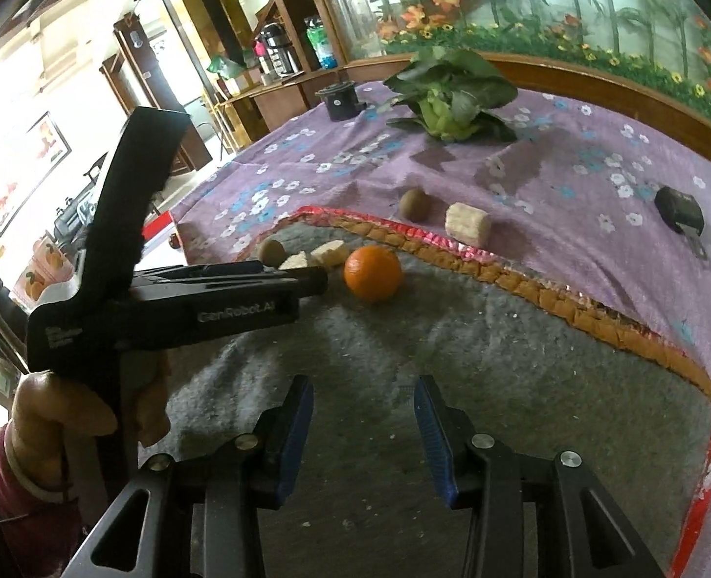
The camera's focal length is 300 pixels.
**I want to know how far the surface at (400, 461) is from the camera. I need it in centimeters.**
About 12.9 centimeters

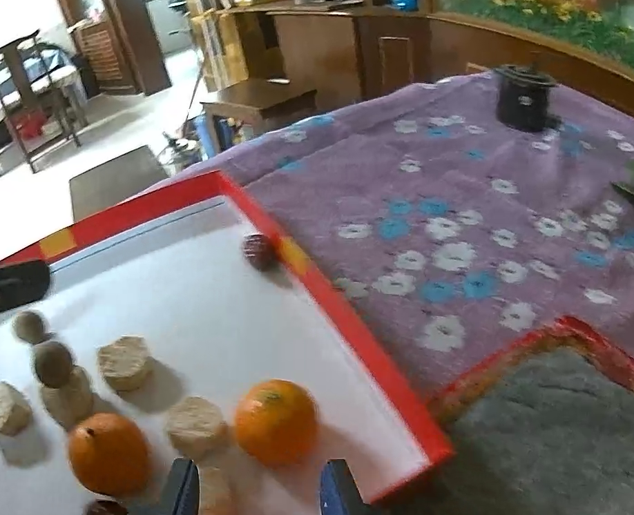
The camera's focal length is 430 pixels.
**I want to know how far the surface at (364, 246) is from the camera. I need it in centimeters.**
About 27.8 centimeters

